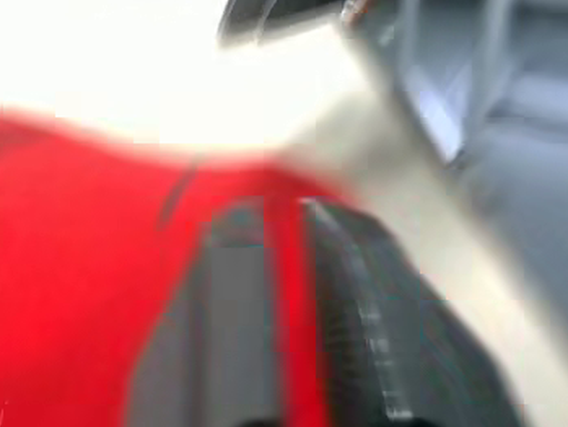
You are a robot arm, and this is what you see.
### Which is the more distant of the spot at pixel (x=373, y=387) and the spot at pixel (x=380, y=154)?
the spot at pixel (x=380, y=154)

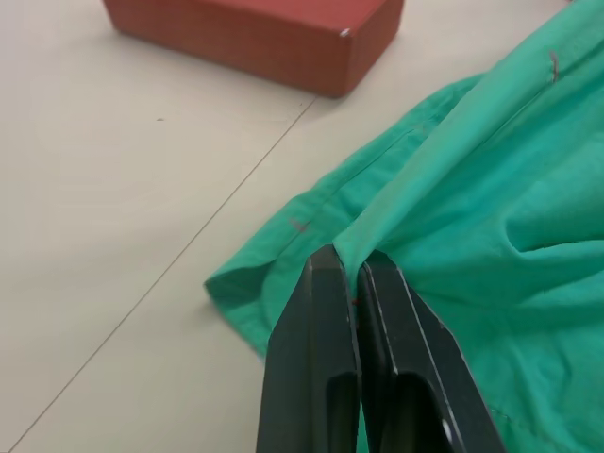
### Which is the more distant of the spot at pixel (x=176, y=293) and the spot at pixel (x=401, y=42)?
the spot at pixel (x=401, y=42)

